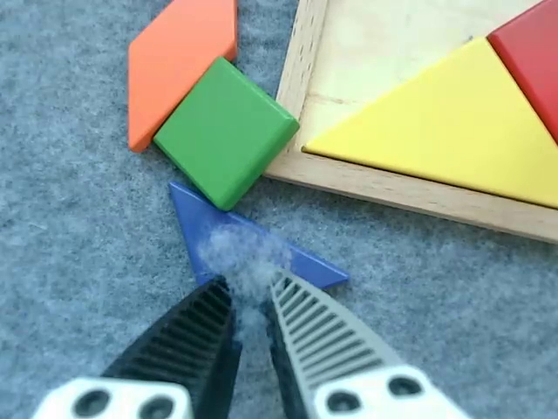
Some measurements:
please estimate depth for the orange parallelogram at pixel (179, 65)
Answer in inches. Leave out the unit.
5.0
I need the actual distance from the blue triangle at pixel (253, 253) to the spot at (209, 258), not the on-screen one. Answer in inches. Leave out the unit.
0.6
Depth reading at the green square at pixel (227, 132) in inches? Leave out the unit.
4.7
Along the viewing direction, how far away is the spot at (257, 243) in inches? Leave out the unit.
4.7
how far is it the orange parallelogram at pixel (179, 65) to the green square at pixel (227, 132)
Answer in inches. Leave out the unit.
1.1
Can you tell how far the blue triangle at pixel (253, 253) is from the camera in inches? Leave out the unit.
4.7
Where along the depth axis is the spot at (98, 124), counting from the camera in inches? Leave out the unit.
5.3
